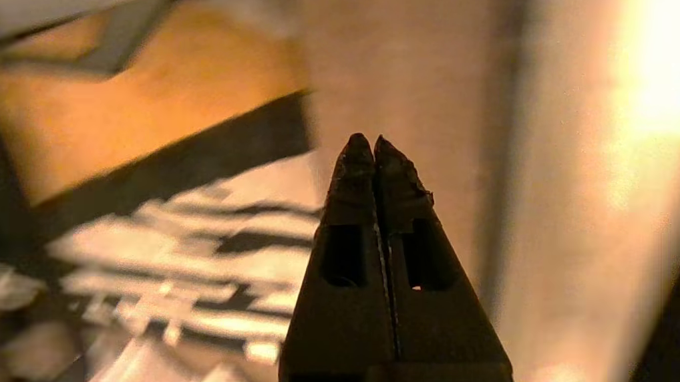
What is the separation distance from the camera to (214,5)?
506 millimetres

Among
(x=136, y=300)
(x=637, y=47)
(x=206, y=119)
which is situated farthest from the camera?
(x=136, y=300)

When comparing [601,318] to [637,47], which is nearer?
[637,47]

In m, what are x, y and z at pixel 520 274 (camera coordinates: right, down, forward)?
(0.256, 0.119, 0.619)

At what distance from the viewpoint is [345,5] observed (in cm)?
47.1

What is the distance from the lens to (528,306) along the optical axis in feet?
2.121

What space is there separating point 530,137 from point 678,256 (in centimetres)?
24.7

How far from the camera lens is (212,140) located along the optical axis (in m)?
0.616

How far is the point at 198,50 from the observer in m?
0.543

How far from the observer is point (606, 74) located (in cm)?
44.6

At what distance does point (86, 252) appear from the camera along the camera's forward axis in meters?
0.846

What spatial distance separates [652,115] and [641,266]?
214 mm

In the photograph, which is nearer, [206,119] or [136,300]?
[206,119]

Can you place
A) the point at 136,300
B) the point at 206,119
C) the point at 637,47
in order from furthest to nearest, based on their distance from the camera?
the point at 136,300, the point at 206,119, the point at 637,47

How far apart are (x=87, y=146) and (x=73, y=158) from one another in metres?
0.048

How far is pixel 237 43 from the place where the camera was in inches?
20.64

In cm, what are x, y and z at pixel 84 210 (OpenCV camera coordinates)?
(-47.0, 3.6, 77.8)

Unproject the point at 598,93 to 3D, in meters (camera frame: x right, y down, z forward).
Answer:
(0.276, -0.104, 0.459)

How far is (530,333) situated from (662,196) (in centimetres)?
28.7

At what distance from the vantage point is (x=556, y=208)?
547 millimetres

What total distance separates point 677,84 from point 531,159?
0.516ft

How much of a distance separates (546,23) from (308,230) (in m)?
0.420

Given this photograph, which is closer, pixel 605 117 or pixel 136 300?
pixel 605 117
